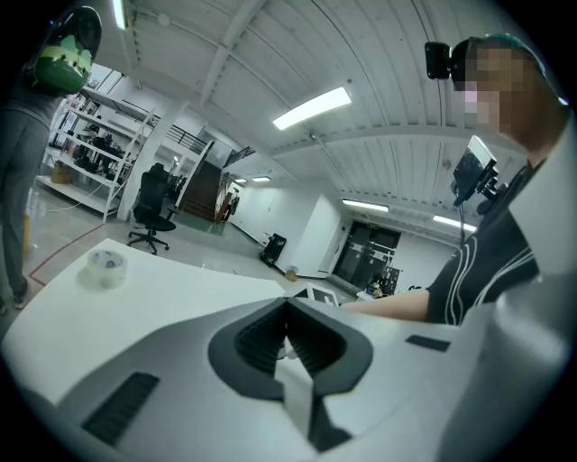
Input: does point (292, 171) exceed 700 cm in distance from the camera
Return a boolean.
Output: false
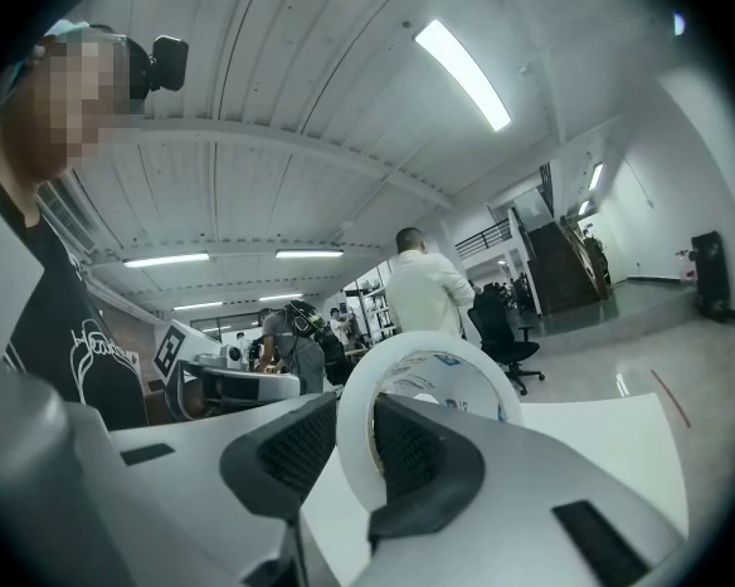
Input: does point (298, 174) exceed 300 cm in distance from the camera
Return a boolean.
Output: false
